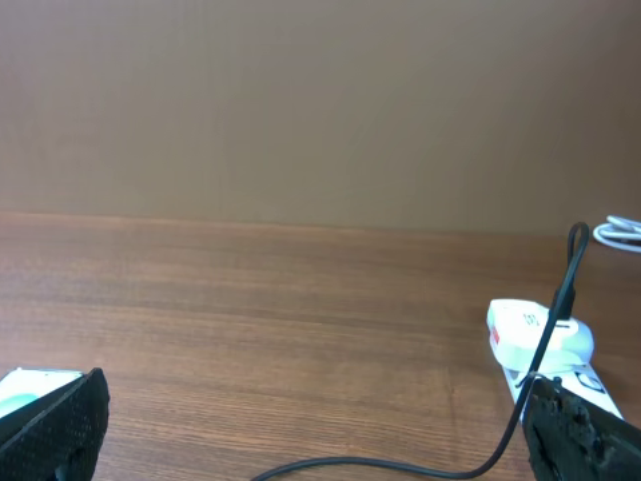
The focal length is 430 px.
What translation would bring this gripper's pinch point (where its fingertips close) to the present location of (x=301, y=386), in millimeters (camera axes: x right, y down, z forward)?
(-15, 84, 256)

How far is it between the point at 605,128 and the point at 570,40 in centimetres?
12.2

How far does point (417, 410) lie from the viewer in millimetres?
330

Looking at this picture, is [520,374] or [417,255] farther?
[417,255]

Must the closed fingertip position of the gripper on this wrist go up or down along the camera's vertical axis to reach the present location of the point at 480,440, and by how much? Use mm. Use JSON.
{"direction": "down", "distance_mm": 106}

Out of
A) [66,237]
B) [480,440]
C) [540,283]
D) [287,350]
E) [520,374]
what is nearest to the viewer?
[480,440]

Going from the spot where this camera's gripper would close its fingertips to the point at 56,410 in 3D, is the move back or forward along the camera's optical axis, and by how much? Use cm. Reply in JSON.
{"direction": "back", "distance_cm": 1.9}

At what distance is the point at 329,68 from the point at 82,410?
1.762 feet

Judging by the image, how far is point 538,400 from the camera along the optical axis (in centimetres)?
9.0

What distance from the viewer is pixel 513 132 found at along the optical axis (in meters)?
0.565

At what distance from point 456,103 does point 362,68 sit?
0.421 ft

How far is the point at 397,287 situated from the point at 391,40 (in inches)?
11.93

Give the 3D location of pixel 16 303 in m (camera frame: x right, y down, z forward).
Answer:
(-0.325, 0.068, 0.458)

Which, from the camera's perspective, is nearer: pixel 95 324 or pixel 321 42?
pixel 95 324

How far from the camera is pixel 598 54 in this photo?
0.516 meters

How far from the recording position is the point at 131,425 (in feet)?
1.034

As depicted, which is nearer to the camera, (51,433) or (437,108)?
(51,433)

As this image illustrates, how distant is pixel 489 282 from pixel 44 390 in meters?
0.450

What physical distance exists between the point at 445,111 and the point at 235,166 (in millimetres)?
297

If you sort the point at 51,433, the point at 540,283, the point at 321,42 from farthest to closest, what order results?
the point at 321,42
the point at 540,283
the point at 51,433

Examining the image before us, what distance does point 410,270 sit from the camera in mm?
524

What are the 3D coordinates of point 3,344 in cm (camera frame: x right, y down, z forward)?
(-29.4, 9.6, 39.6)

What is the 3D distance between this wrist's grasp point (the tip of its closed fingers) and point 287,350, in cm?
30.6

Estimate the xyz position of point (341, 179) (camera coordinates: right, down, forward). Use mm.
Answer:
(30, -86, 616)

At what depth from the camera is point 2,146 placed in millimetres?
647

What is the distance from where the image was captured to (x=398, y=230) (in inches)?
24.82

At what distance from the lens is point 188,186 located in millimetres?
644
